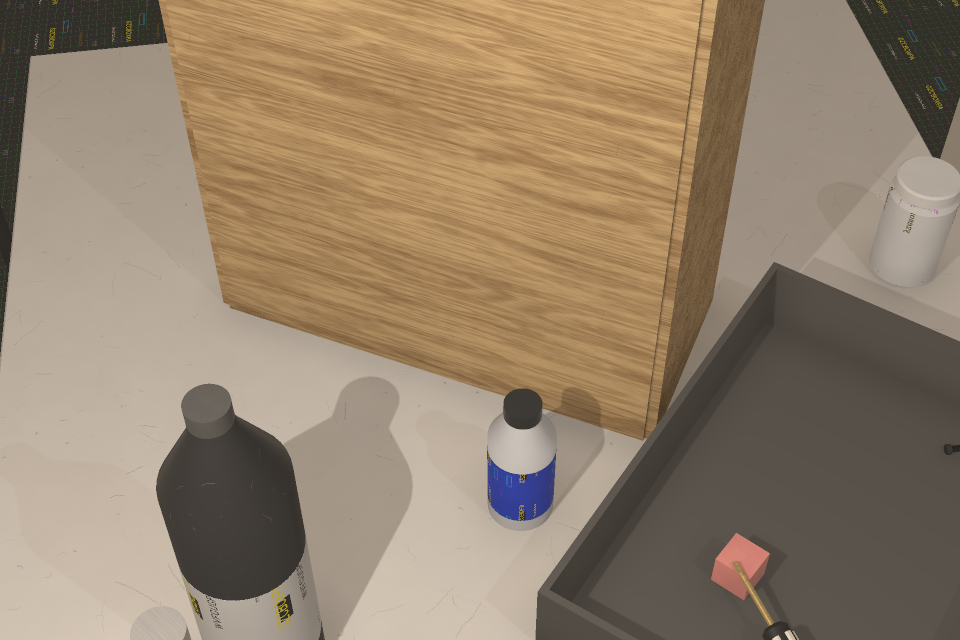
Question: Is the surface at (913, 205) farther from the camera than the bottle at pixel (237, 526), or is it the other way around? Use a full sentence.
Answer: For the surface at (913, 205) versus the bottle at pixel (237, 526), the deeper object is the surface at (913, 205).

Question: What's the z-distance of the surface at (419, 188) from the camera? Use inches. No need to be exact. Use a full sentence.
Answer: From the viewpoint of this photo, the surface at (419, 188) is 43 inches away.

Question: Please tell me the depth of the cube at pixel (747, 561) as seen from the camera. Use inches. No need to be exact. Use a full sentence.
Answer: From the viewpoint of this photo, the cube at pixel (747, 561) is 43 inches away.

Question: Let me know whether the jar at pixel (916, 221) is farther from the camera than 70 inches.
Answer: no

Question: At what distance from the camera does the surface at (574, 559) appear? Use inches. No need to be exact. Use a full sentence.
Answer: The surface at (574, 559) sits 41 inches from the camera.

